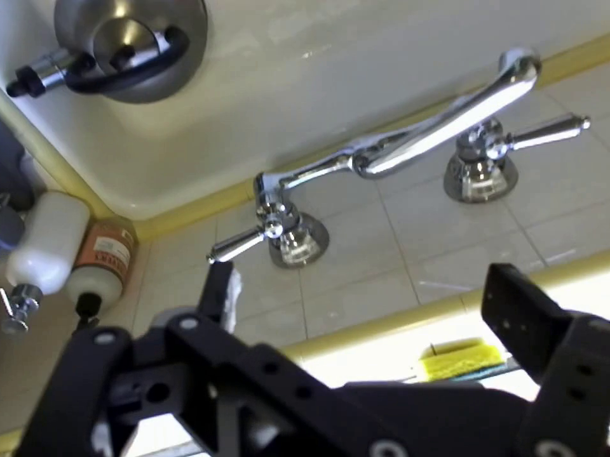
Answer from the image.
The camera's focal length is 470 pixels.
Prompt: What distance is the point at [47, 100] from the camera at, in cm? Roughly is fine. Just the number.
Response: 54

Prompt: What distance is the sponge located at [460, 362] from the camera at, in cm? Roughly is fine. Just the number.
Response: 42

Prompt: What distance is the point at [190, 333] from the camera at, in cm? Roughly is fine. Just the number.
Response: 11

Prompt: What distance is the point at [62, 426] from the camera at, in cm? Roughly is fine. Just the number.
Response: 8

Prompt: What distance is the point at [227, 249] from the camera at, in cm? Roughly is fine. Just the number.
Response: 43

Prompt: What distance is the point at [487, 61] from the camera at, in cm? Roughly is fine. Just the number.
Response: 58

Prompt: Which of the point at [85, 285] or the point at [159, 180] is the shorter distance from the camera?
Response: point at [85, 285]

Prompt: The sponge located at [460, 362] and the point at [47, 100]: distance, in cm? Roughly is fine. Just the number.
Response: 54

